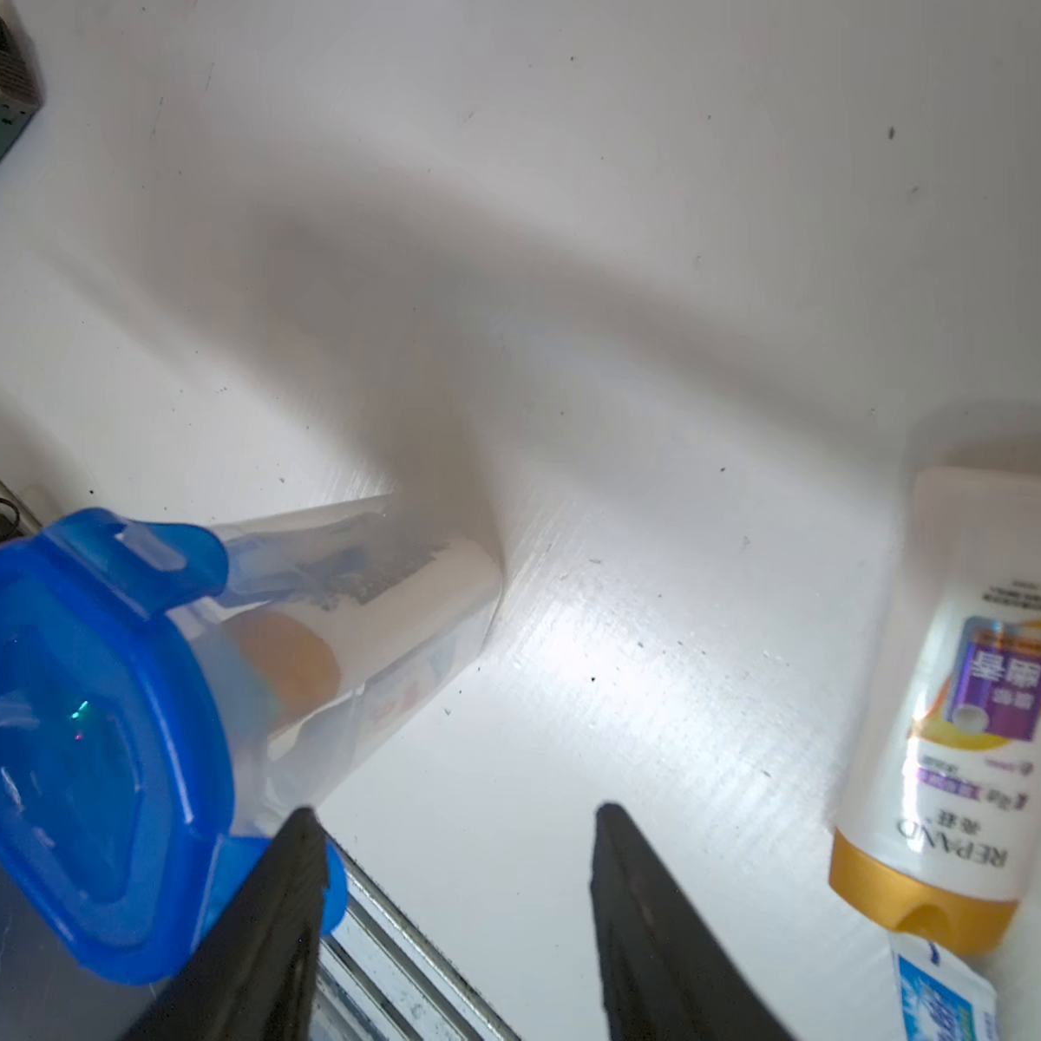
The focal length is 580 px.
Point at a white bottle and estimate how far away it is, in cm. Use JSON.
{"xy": [1015, 540], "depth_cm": 13.6}
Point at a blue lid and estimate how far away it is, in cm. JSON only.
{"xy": [95, 761], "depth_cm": 11.2}
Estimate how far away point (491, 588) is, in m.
0.214
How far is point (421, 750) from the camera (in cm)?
25.0
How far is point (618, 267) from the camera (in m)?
0.189
